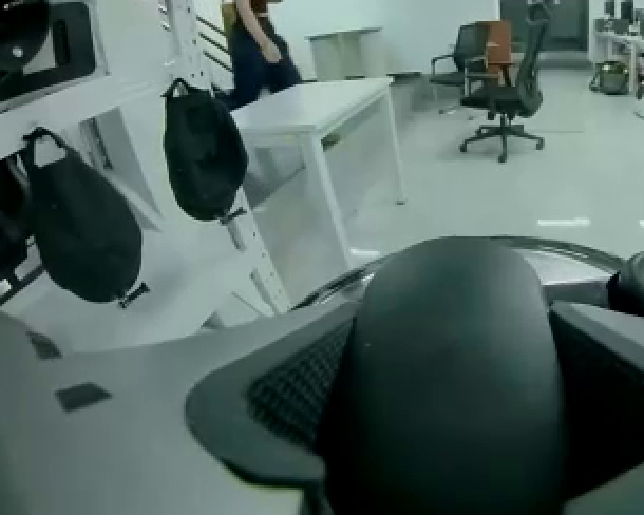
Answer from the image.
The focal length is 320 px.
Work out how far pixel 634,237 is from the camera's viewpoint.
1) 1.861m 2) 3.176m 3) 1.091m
3
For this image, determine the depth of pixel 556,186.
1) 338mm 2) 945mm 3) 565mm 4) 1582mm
4
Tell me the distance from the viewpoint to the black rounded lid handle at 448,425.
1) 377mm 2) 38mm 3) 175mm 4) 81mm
4
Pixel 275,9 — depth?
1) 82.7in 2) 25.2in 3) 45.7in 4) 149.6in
4
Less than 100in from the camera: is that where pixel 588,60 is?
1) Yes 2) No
2
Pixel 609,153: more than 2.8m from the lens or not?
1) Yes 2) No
2
